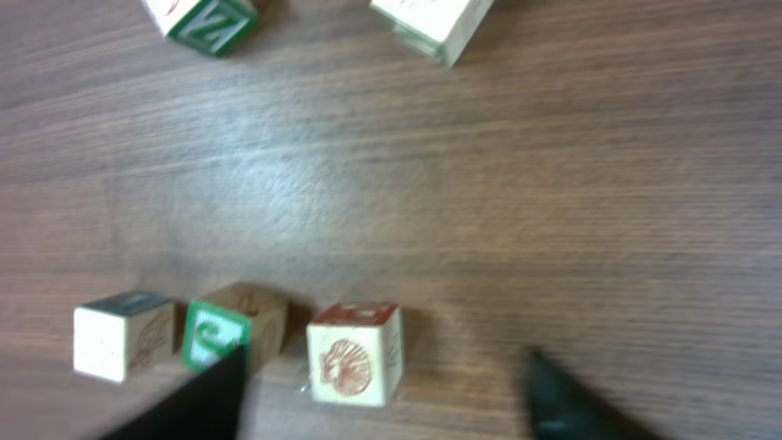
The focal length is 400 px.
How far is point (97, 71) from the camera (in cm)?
20.2
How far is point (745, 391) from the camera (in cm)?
13.9
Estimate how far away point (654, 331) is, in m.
0.145
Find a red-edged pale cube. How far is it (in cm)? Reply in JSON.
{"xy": [354, 331], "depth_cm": 14.4}
